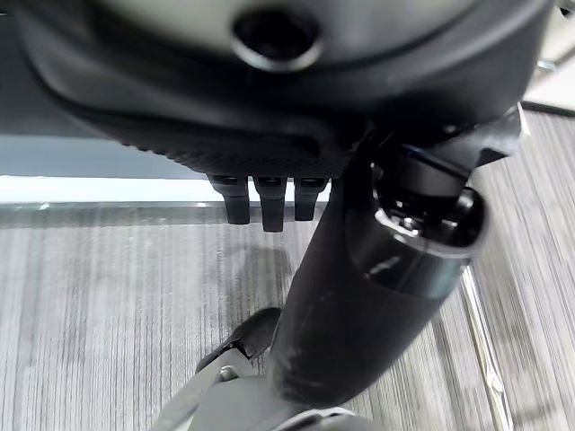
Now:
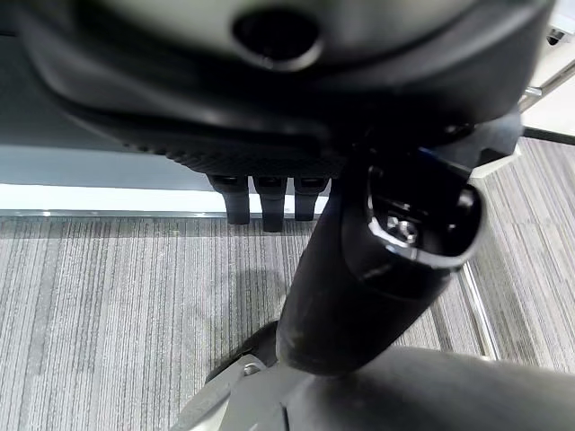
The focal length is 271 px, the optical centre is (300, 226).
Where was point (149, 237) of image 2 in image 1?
[135, 225]
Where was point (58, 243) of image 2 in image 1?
[42, 233]
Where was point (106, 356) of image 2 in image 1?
[96, 345]
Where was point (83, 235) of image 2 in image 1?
[66, 225]
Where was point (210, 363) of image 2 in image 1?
[200, 351]
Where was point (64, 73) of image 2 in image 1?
on the gripper
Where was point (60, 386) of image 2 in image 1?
[52, 376]
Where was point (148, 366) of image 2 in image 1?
[138, 355]
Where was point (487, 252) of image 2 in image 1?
[487, 236]
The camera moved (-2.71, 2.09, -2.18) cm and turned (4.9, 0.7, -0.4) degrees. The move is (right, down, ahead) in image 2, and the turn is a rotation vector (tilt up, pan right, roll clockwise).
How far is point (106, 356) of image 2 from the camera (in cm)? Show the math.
Match in image 1: (96, 345)
Lens distortion: small
Corrected for the turn = (96, 345) rotated by (-4.9, -0.7, 0.4) degrees = (81, 374)
Shift in x = 81 − 106 = -25 px
Pixels from centre = 81 − 300 = -219 px
Depth = (focal length × move right − pixels from centre × move ahead) ÷ shift = (271 × (-2.71) − (-219) × (-2.18)) ÷ (-25) = (-734.41 − 477.42) ÷ (-25) = -1211.83 ÷ (-25) = 48.5 cm
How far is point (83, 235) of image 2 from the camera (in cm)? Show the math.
Match in image 1: (66, 225)
Lens distortion: small
Corrected for the turn = (66, 225) rotated by (-4.9, -0.7, 0.4) degrees = (59, 247)
Shift in x = 59 − 83 = -24 px
Pixels from centre = 59 − 300 = -241 px
Depth = (focal length × move right − pixels from centre × move ahead) ÷ shift = (271 × (-2.71) − (-241) × (-2.18)) ÷ (-24) = (-734.41 − 525.38) ÷ (-24) = -1259.79 ÷ (-24) = 52.5 cm
